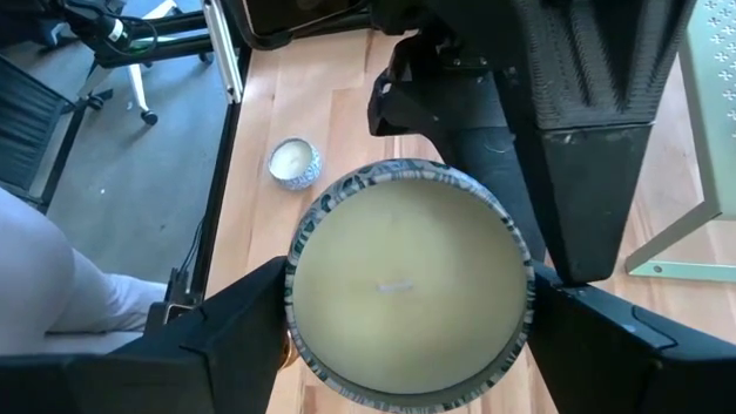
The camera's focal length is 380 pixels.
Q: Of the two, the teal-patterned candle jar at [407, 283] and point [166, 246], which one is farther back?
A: Point [166, 246]
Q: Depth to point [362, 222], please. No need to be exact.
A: 89mm
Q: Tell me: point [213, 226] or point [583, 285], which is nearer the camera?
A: Point [583, 285]
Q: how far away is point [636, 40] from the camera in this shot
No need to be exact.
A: 66mm
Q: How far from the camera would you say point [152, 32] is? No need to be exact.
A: 647mm
